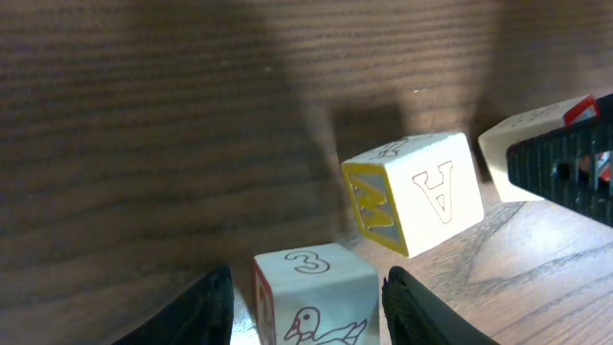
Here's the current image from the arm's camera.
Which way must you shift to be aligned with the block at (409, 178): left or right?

right

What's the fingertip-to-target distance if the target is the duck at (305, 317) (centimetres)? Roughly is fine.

2cm

